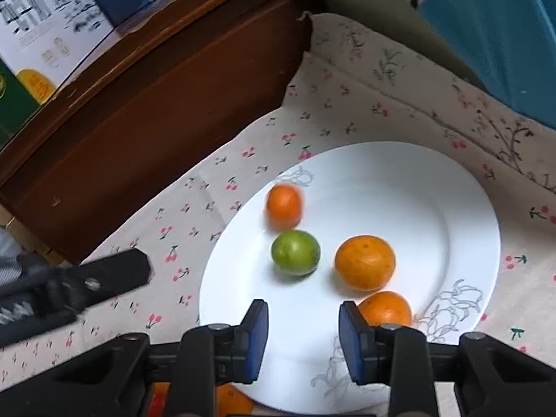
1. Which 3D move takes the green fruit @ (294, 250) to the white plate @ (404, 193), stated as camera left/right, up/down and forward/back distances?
7.6 centimetres right, 3.7 centimetres up and 1.5 centimetres forward
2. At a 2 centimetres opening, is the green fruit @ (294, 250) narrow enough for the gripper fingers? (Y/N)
N
